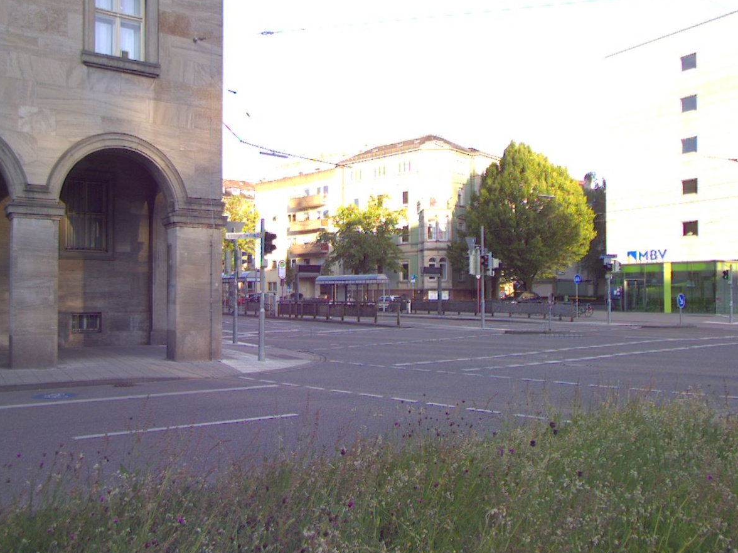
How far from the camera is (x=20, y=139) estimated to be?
12.2 m

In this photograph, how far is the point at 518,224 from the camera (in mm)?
56842

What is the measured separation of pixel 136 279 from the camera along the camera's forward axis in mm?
17024

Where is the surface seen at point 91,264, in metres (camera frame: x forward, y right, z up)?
(16.25, -7.67, 0.31)

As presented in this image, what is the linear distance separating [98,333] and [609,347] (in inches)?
563

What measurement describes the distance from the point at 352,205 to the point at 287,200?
1510 centimetres

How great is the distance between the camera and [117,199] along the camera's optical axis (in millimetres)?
16747

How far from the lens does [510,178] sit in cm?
5840

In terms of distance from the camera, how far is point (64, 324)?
1579 centimetres

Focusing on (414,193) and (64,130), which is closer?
(64,130)

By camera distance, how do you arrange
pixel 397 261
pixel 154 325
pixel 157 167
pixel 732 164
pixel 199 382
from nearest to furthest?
pixel 199 382 → pixel 157 167 → pixel 154 325 → pixel 732 164 → pixel 397 261

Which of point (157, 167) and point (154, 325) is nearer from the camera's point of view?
point (157, 167)

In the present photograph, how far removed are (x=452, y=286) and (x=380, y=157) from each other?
1559cm

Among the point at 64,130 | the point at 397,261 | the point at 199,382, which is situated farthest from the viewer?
the point at 397,261

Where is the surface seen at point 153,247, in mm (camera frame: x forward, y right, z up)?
(17183, -6220, 806)

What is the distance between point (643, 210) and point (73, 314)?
173 feet

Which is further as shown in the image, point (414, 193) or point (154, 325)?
point (414, 193)

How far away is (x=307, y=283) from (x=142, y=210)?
5888 cm

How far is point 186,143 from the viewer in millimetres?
14492

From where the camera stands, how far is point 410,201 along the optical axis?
6618cm

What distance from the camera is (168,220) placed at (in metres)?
14.4

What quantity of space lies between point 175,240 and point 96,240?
3.83 metres

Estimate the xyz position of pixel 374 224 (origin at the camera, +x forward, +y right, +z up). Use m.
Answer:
(62.75, 0.42, 5.02)
